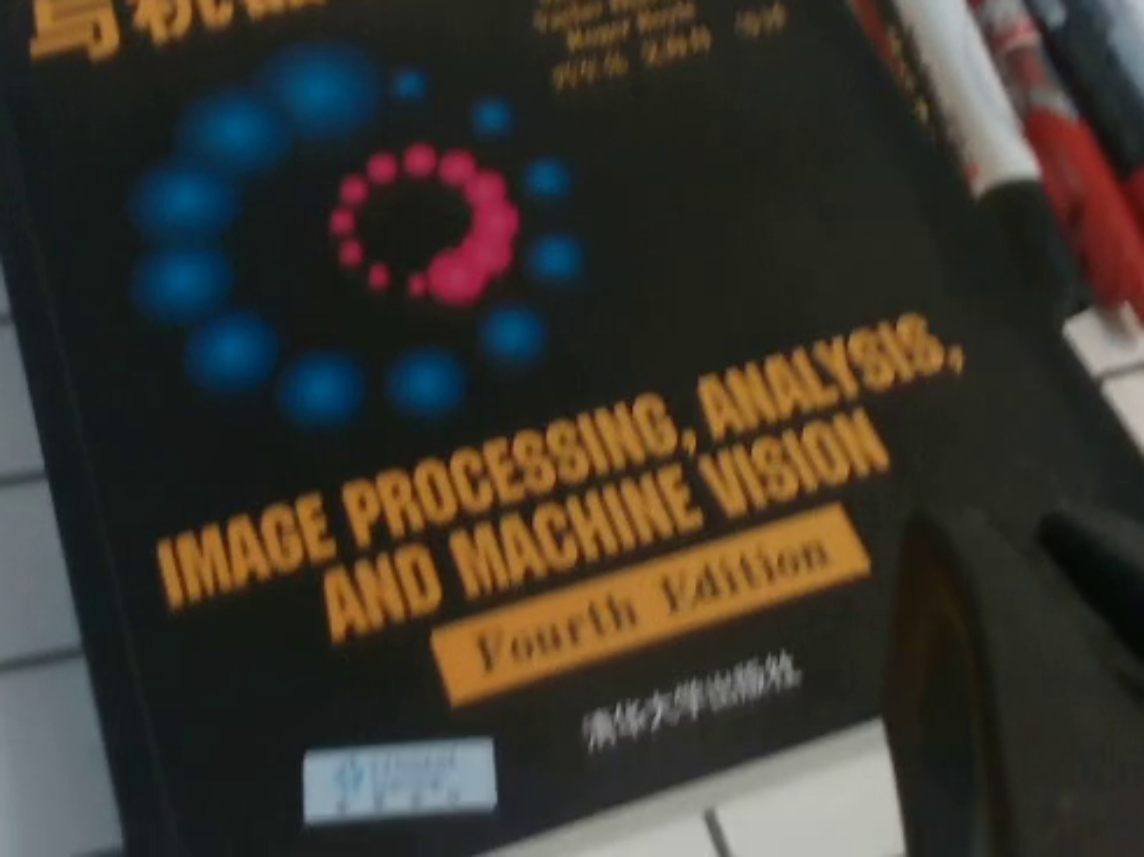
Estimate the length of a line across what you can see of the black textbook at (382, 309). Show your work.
Physical size ≈ 18.4 cm
Endpoints: (32, 385), (961, 184)
Size in pixels = √((961 - 32)² + (385 - 184)²) = 950 px
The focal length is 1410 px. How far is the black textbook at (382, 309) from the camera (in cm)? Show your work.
Distance = focal length · physical size / size in pixels = 1410 · 18.4 / 950 = 27.3 cm
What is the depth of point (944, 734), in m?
0.08
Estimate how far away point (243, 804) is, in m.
0.23
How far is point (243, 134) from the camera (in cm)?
29.2
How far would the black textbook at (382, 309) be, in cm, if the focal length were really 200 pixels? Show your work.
Distance = focal length · physical size / size in pixels = 200 · 18.4 / 950 = 3.9 cm
